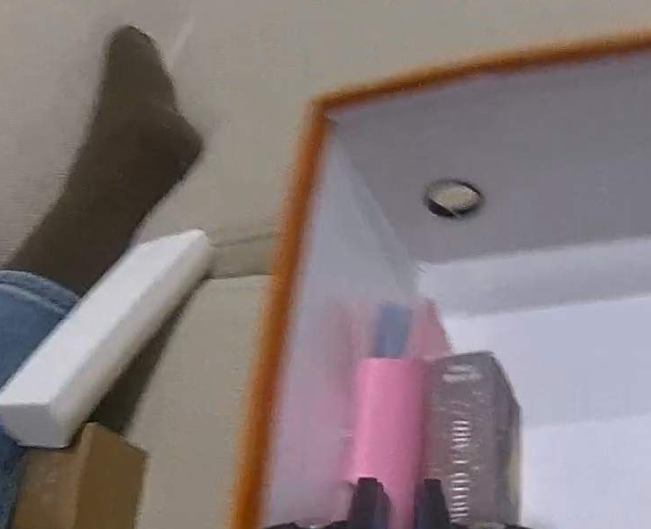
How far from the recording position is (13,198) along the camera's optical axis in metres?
0.497

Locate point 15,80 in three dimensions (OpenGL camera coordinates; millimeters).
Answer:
(-267, 160, -519)

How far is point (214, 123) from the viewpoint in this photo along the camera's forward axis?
21.01 inches

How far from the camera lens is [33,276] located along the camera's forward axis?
0.410 meters

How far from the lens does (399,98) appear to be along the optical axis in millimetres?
229

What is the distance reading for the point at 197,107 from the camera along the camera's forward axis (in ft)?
1.850

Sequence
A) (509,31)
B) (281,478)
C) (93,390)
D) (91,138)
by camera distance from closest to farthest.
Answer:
(281,478) < (93,390) < (509,31) < (91,138)

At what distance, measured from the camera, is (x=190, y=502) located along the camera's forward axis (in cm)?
32.8

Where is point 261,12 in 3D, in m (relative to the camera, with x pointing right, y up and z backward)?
(-0.065, 0.243, -0.614)

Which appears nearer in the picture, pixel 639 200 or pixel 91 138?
pixel 639 200

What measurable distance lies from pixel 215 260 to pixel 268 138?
0.349 ft

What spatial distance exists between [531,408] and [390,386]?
8.7cm

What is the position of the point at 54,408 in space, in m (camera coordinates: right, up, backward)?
(-0.130, -0.065, -0.297)

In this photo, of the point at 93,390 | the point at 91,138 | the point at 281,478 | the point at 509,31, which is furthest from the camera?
the point at 91,138

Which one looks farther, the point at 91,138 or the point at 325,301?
the point at 91,138

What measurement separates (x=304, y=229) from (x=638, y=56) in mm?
124

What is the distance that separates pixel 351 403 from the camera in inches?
8.47

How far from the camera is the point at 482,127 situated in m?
0.238

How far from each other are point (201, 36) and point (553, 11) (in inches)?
14.29

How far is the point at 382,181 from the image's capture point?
0.869 feet

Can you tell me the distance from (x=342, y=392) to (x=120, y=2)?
543 mm

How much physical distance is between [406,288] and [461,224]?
36mm

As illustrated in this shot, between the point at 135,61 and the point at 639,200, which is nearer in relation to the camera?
the point at 639,200
